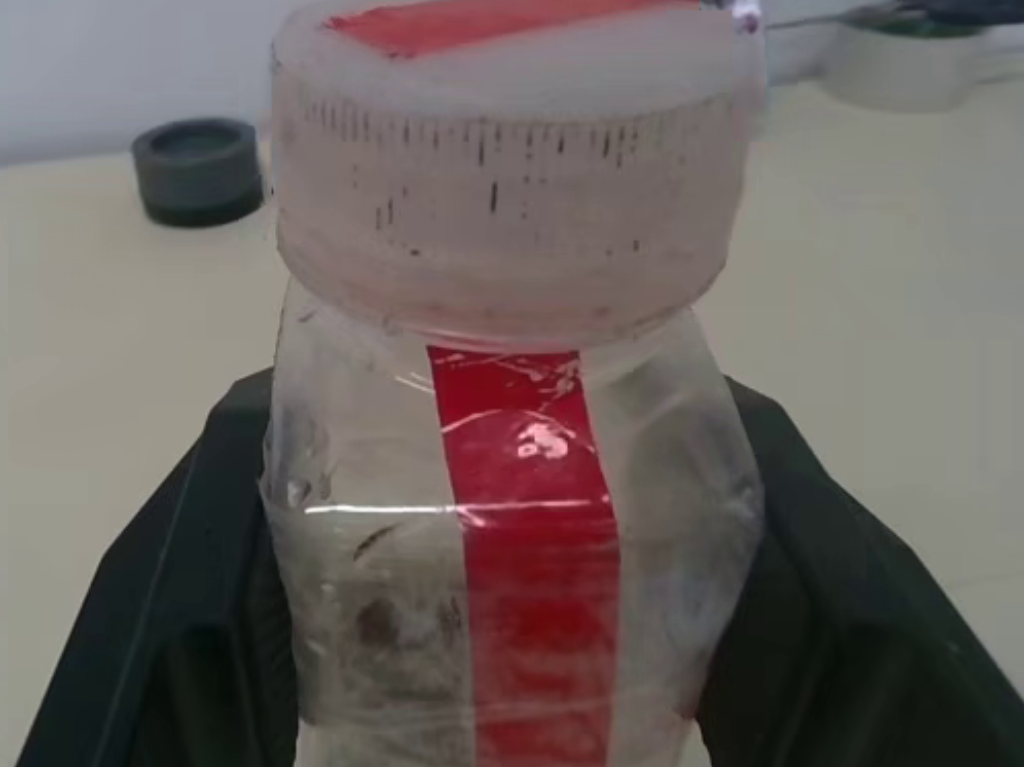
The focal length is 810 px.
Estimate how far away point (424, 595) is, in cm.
6.1
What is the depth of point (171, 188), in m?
0.388
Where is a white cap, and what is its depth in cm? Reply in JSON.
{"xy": [529, 188], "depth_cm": 5.6}
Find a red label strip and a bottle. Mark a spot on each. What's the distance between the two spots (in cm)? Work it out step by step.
Red label strip: pixel (541, 554), depth ~ 5.9 cm
Bottle: pixel (510, 486), depth ~ 6.0 cm
Gap in the image plane ~ 0.5 cm
Depth gap = 6.0 - 5.9 = 0.1 cm
Distance = sqrt(gap in the image plane**2 + depth gap**2) = sqrt(0.5**2 + 0.1**2) = 0.5 cm
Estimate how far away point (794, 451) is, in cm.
7.2
